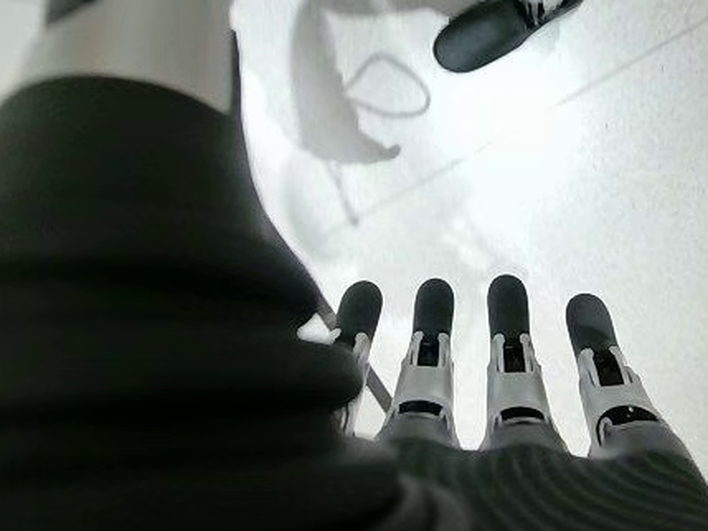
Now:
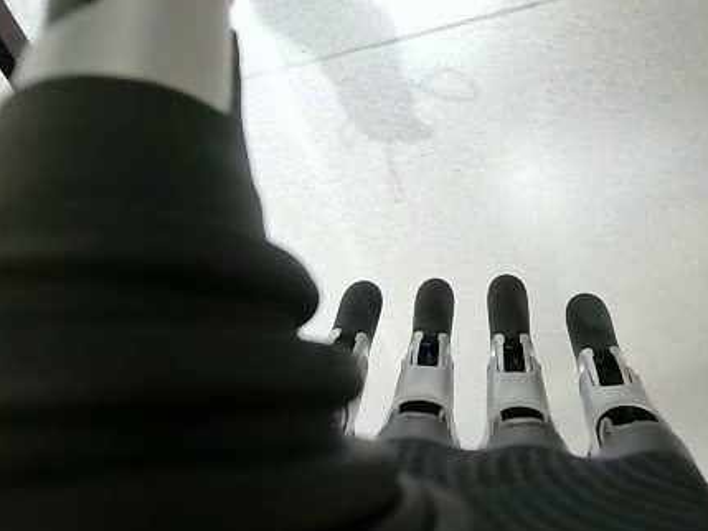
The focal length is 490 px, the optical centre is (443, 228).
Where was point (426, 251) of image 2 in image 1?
[653, 319]
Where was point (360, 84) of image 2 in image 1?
[547, 146]
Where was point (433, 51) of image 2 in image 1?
[617, 91]
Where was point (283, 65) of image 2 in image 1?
[468, 147]
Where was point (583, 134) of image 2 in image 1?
out of view
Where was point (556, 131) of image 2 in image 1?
out of view
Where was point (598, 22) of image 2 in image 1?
out of view
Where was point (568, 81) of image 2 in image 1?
out of view
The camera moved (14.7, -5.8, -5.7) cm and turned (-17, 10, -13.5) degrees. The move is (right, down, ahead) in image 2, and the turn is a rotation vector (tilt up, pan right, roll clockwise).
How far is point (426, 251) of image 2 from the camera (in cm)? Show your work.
In image 1: (653, 319)
Lens distortion: small
With the camera's turn undone = (653, 319) rotated by (17, -10, 13.5) degrees = (547, 206)
Shift in x = 547 − 426 = 121 px
Pixels from centre = 547 − 443 = 104 px
Depth = (focal length × move right − pixels from centre × move ahead) ÷ shift = (490 × 14.7 − 104 × (-5.7)) ÷ 121 = (7203 − (-592.8)) ÷ 121 = 7795.8 ÷ 121 = 64.4 cm
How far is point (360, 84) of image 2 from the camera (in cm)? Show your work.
In image 1: (547, 146)
Lens distortion: small
With the camera's turn undone = (547, 146) rotated by (17, -10, 13.5) degrees = (501, 9)
Shift in x = 501 − 360 = 141 px
Pixels from centre = 501 − 443 = 58 px
Depth = (focal length × move right − pixels from centre × move ahead) ÷ shift = (490 × 14.7 − 58 × (-5.7)) ÷ 141 = (7203 − (-330.6)) ÷ 141 = 7533.6 ÷ 141 = 53.4 cm
